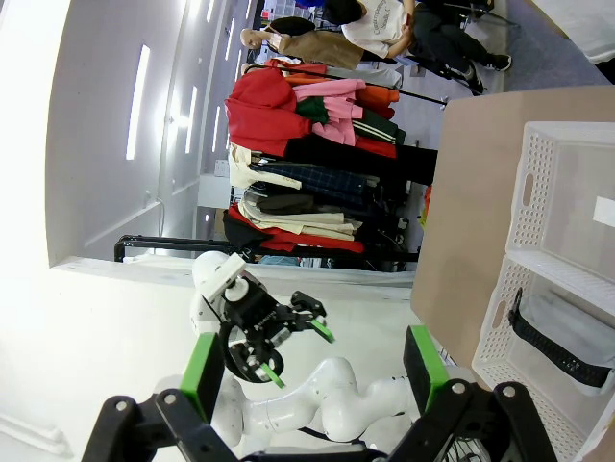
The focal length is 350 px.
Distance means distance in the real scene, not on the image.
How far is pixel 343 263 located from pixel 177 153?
2.455 metres

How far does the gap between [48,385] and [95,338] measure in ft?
2.068

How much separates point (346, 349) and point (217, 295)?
162.5 centimetres

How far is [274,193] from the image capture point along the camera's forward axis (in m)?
1.829

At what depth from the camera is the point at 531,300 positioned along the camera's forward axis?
49.6 cm

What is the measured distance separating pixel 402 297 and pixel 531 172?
5.493ft

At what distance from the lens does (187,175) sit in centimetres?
436.4

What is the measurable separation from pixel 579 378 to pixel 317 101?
1.605 m

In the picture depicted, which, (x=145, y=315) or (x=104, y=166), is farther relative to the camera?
(x=104, y=166)

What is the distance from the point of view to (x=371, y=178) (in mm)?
1898

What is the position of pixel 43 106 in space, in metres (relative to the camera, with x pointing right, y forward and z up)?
(-1.493, 1.431, 0.731)

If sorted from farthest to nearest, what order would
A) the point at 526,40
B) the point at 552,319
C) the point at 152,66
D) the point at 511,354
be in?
the point at 152,66, the point at 526,40, the point at 511,354, the point at 552,319

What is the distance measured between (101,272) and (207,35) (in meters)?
3.765

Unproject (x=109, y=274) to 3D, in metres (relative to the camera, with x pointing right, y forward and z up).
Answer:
(-1.150, 1.743, -0.210)

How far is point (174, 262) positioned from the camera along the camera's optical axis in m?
2.145

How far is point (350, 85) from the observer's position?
164.3 cm

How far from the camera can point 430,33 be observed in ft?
4.987

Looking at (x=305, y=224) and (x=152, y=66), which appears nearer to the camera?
(x=305, y=224)

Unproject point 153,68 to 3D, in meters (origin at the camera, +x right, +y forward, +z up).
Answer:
(-1.476, 2.754, 1.570)

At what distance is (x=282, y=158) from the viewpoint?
70.11 inches

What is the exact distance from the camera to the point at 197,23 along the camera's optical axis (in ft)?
11.760

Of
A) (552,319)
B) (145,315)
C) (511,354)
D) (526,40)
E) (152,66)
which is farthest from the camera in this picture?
(152,66)

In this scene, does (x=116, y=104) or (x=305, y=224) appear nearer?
(x=305, y=224)
